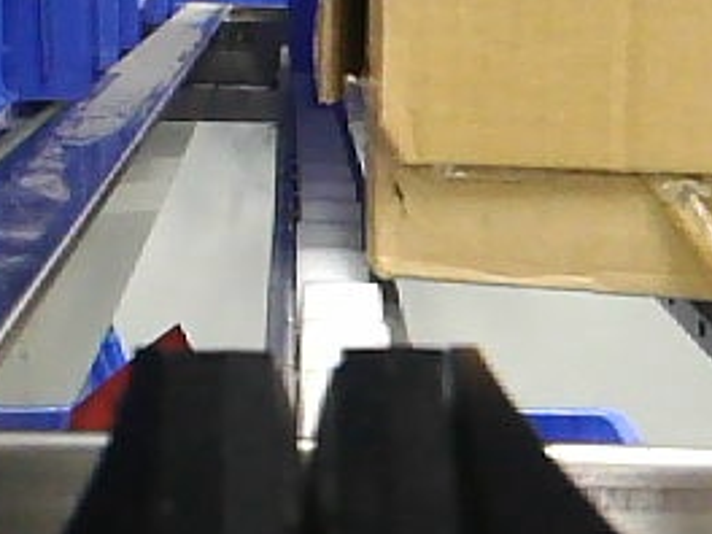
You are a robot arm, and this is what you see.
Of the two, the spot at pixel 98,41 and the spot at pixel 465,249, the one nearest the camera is the spot at pixel 465,249.
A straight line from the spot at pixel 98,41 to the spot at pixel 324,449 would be 24.9in long.
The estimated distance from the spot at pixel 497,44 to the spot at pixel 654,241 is 2.8in.
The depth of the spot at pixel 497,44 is 14.1in.
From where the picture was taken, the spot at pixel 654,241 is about 14.8in away.
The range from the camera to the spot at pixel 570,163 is 14.3in.
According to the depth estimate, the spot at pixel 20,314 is 11.7in from the camera.
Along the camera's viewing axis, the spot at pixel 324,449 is 4.0in out.
